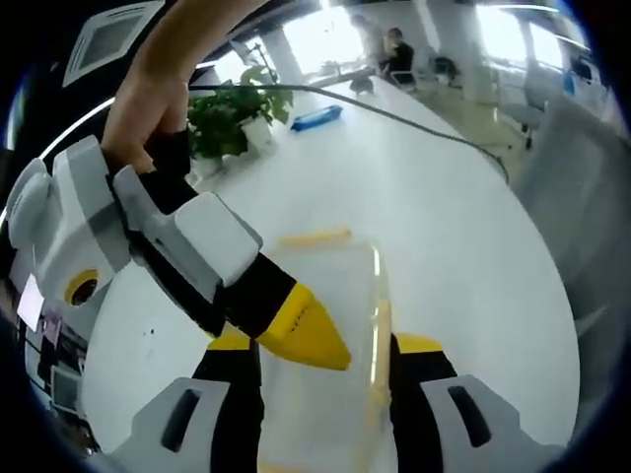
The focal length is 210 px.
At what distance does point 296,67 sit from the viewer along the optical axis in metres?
3.284

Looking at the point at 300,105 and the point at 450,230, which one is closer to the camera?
the point at 450,230

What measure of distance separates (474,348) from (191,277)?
0.197m

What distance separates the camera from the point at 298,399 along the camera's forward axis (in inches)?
5.56

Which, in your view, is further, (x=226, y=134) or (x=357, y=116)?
(x=357, y=116)

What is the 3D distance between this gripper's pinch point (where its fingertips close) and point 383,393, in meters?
0.089

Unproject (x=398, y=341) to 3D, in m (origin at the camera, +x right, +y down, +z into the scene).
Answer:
(0.038, 0.051, 0.088)

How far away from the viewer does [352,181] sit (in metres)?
0.324

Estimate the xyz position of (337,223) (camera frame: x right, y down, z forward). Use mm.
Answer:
(21, -18, 273)

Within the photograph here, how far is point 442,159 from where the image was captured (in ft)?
0.952

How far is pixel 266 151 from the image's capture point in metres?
0.563

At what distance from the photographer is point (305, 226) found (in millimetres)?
290

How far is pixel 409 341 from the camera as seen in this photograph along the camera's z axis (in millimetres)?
86

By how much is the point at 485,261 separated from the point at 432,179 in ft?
0.492

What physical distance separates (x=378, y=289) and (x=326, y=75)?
13.910 feet

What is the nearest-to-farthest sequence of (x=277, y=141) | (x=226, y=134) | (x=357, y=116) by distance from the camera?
1. (x=226, y=134)
2. (x=357, y=116)
3. (x=277, y=141)

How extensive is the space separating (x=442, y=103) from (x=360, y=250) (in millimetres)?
3644

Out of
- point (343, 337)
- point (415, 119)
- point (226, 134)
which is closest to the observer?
point (343, 337)

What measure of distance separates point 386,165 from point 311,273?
22.3cm

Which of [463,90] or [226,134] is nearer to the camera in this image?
[226,134]

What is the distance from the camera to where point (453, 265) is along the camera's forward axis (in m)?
0.176

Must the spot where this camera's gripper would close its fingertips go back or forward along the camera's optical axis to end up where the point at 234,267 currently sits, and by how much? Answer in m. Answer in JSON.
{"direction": "back", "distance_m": 0.061}

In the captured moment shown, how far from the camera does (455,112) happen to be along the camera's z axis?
2.159 m

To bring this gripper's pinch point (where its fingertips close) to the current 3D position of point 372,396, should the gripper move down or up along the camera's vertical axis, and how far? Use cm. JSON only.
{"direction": "down", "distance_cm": 7.6}

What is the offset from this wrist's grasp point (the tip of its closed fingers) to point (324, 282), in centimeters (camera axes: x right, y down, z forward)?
(0.6, -0.2, 9.4)

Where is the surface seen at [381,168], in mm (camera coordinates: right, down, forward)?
(98, -112, 325)

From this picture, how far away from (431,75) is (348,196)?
4227 mm
